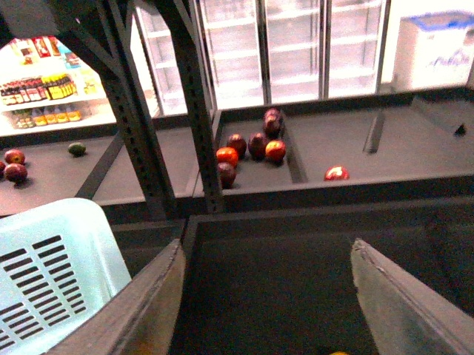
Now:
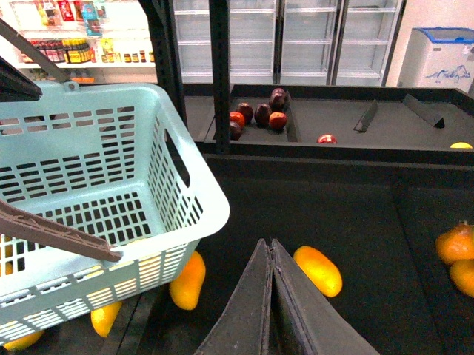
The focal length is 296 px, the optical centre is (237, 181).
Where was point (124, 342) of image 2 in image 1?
out of view
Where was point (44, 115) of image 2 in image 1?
out of view
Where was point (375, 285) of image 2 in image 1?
out of view
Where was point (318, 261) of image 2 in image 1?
out of view
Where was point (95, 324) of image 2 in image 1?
out of view
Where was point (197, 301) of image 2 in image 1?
out of view
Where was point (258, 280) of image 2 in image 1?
on the gripper
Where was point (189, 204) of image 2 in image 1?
out of view
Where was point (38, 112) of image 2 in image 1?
out of view
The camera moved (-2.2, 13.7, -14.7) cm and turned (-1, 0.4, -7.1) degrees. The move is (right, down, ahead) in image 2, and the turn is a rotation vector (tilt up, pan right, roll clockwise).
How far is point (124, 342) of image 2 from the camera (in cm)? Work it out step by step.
Match in image 1: out of view, so can't triangulate
Estimated depth ~ 44.4 cm
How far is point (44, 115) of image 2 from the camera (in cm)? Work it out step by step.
Match in image 1: out of view, so can't triangulate
Estimated depth ~ 40.5 cm
